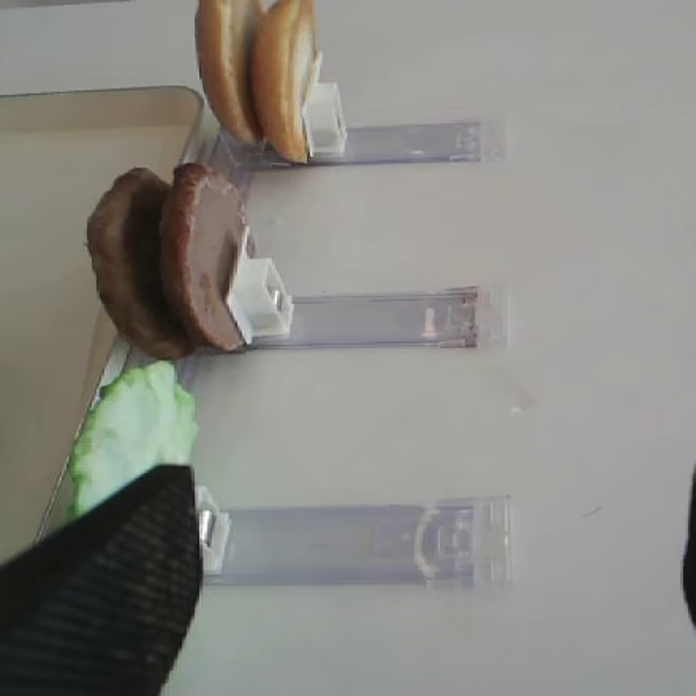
- Is the slice at [226, 64] left or right of the gripper, and by how much? Give it in mm.
- Something like 104 mm to the left.
- Robot, how far up or down in your own frame do you need to shift to line up with the slice at [226, 64]? Give it in mm.
- I'd say 61 mm up.
- find the forward offset of the slice at [226, 64] from the fingertips along the approach axis
Give it in mm.
- 302 mm in the pointing direction.
